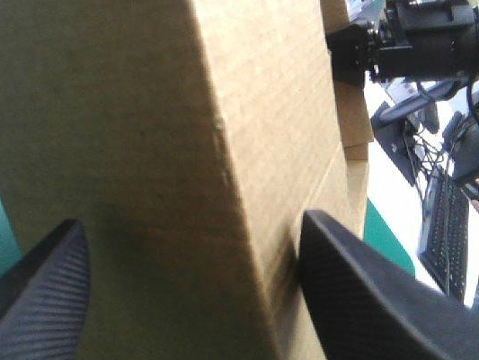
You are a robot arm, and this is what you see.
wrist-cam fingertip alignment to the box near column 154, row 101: Left by 1 centimeter; up by 4 centimeters.
